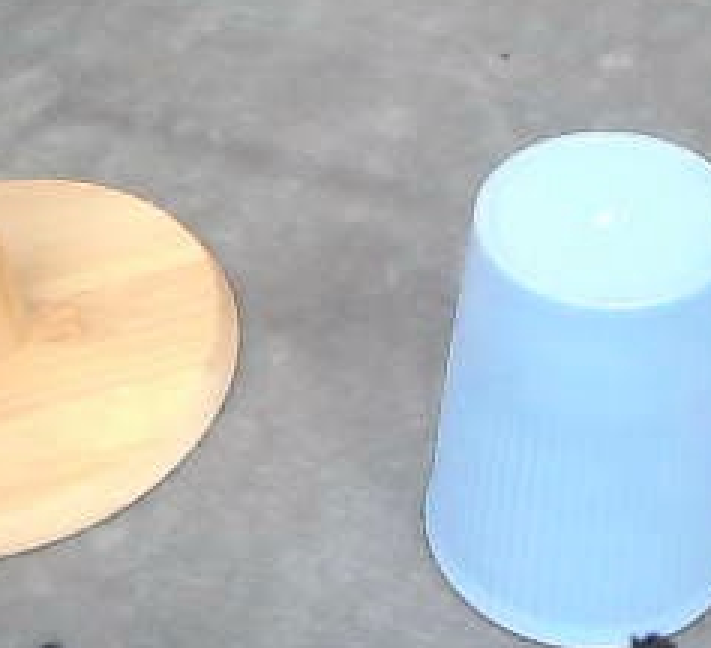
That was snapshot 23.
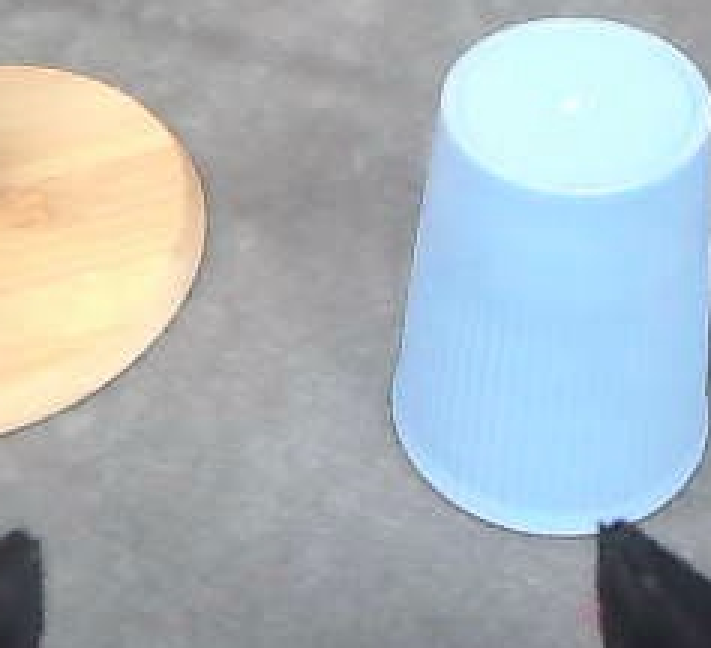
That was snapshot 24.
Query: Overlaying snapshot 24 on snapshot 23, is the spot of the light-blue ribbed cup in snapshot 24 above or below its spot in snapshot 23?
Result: Above.
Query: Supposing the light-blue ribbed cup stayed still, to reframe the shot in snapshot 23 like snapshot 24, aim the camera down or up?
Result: Down.
